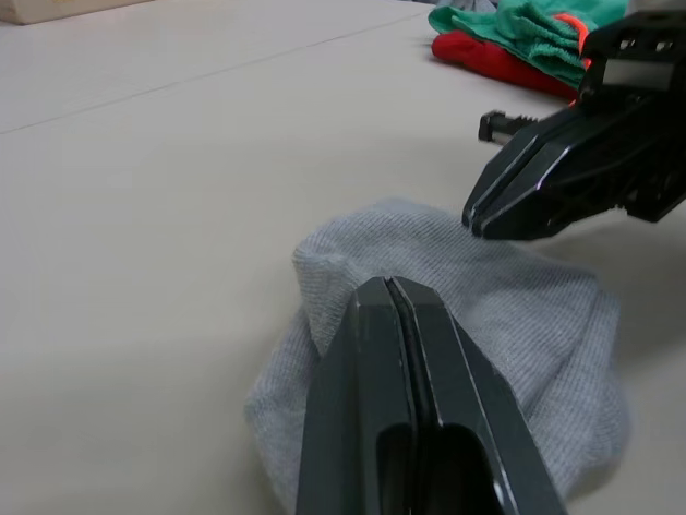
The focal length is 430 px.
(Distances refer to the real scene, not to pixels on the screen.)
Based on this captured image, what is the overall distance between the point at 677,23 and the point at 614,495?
0.458ft

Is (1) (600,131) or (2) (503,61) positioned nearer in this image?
(1) (600,131)

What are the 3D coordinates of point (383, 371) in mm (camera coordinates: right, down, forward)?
(6, 16, 62)

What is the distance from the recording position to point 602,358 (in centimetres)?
10.6

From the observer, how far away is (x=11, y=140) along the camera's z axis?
222 mm

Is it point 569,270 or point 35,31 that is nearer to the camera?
point 569,270

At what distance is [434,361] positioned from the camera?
0.211 ft

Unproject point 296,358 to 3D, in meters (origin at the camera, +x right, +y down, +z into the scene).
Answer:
(-0.011, 0.023, 0.099)

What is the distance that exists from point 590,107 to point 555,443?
0.374 feet

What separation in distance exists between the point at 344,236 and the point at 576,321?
2.57 inches

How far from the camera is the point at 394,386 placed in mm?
60

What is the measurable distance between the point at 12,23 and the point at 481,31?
1.464 feet

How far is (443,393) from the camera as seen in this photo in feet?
0.197

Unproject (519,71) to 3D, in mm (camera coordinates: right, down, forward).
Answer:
(153, -162, 369)

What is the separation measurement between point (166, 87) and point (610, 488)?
0.325 m

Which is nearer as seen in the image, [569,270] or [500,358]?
[500,358]

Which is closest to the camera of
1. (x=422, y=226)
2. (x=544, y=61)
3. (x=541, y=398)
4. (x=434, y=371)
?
(x=434, y=371)

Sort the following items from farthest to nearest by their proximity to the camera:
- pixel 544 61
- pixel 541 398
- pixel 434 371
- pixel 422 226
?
pixel 544 61
pixel 422 226
pixel 541 398
pixel 434 371

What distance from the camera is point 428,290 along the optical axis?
0.267 feet

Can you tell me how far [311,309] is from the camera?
10.4 cm

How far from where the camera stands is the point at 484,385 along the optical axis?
0.207ft

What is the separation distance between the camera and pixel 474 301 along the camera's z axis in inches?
4.78

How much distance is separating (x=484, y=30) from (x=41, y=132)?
0.370 m
